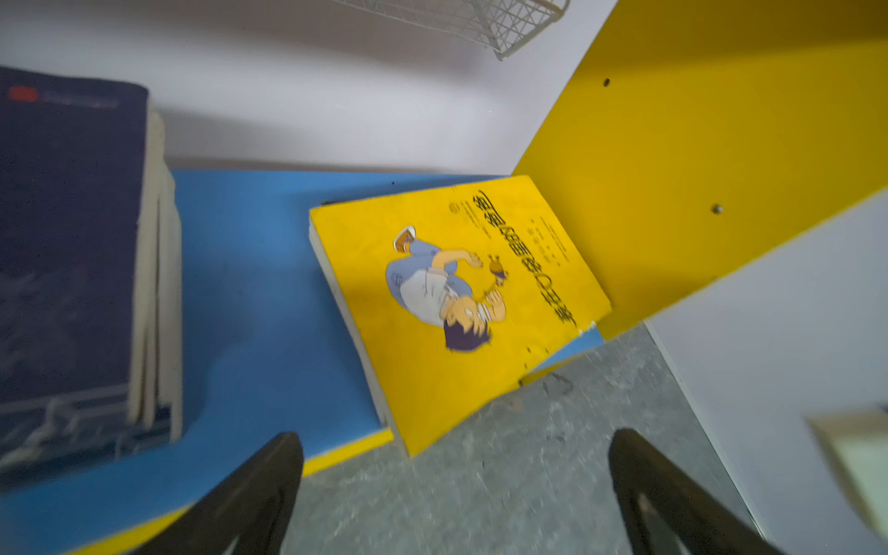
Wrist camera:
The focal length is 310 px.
The top navy book @ 84,255, when compared with the yellow book @ 464,284 in the photo, sits on the left.
the depth move for the top navy book @ 84,255 to reach the yellow book @ 464,284, relative to the camera, is farther
